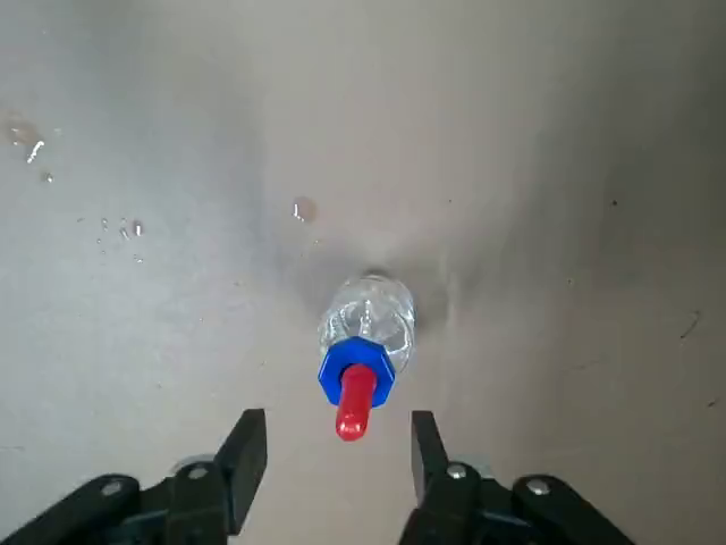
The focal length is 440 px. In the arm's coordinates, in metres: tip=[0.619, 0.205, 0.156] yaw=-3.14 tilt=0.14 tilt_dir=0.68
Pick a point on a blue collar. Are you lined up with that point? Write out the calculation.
Blue collar: at (369, 351)
Spot straight below the gripper: (351, 391)
Error right in the picture: about 0.005 m
Error up in the picture: about 0.009 m
Picture right, in the arm's axes = (cos(yaw), sin(yaw)) = (cos(-3.14), sin(-3.14)) = (-1.000, -0.002)
Picture up, in the arm's axes = (-sin(yaw), cos(yaw)) = (0.002, -1.000)
Move = error right * picture right + error up * picture up = 0.005 * (-1.000, -0.002) + 0.009 * (0.002, -1.000) = (-0.005, -0.009) m
Goal = tip + move = (0.619, 0.205) + (-0.005, -0.009) = (0.614, 0.196) m
Length of the move = sqrt((-0.005)^2 + (-0.009)^2) = 0.010 m
Lined up (within 0.02 m)? 0.010 < 0.02, so yes
